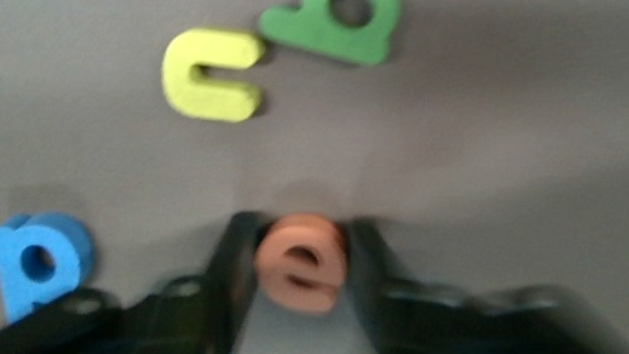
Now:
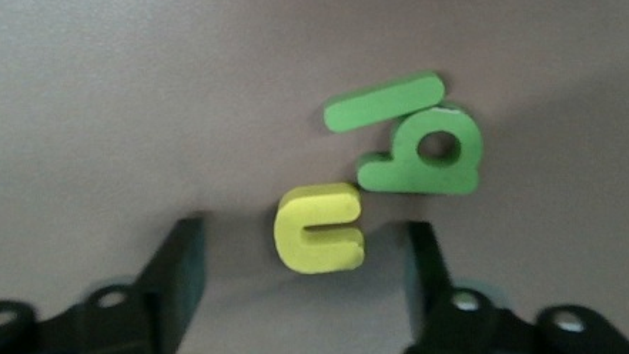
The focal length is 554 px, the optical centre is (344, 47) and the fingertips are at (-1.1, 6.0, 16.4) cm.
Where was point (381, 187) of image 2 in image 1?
[284, 38]
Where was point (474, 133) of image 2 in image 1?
out of view
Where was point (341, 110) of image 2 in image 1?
out of view
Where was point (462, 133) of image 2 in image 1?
out of view
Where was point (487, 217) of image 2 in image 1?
[395, 102]
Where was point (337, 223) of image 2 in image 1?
[228, 68]
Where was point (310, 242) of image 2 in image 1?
[198, 83]
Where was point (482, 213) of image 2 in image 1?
[389, 92]
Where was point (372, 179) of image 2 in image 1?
[276, 26]
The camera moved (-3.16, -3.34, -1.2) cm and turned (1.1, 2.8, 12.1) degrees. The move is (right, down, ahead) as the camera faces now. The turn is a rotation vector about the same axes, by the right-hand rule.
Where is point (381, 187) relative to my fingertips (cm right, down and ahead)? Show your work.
In image 1: (284, 38)
Lens distortion: small
Without the rotation = (284, 38) rotated by (-1.1, -2.8, -12.1) degrees = (257, 64)
Disparity in x = 257 - 381 = -124 px
Pixels from centre = 257 - 344 = -87 px
Depth = (focal length * move right - pixels from centre * move ahead) / disparity = (554 * (-3.16) - (-87) * (-1.2)) / (-124) = (-1750.64 - 104.4) / (-124) = -1855.04 / (-124) = 15.0 cm
Right of the camera = (x - centre x) * depth / focal length = (381 - 344) * 15.0 / 554 = 1.0 cm
Down from the camera = (y - centre y) * depth / focal length = (187 - 47) * 15.0 / 554 = 3.8 cm
Offset = (right, down, depth) - fingertips = (1.0, 3.8, 15.0) - (-1.1, 6.0, 16.4) = (2.1, -2.2, -1.4) cm
Between the fingers? no
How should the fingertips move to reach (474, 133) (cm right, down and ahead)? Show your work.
In image 1: out of view, so can't triangulate
Depth by eye ~ 14.5 cm
Right of the camera = (x - centre x) * depth / focal length = (474 - 344) * 14.5 / 554 = 3.4 cm
Down from the camera = (y - centre y) * depth / focal length = (133 - 47) * 14.5 / 554 = 2.3 cm
Offset = (right, down, depth) - fingertips = (3.4, 2.3, 14.5) - (-1.1, 6.0, 16.4) = (4.5, -3.7, -1.9) cm
Between the fingers? no
